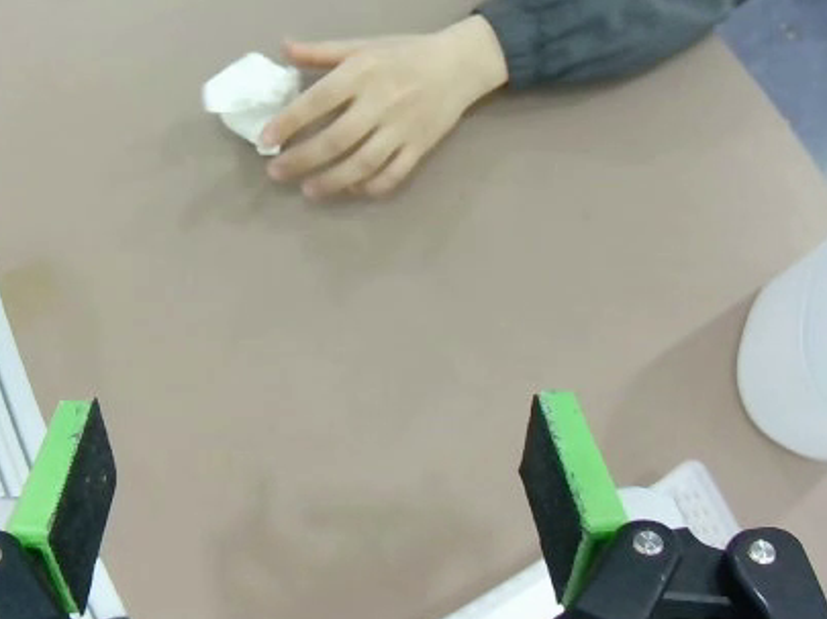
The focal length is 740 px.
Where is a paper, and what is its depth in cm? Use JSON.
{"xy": [250, 94], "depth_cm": 50.3}
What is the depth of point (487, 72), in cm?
49.0
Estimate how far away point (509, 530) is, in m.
0.41
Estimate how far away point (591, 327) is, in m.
0.46
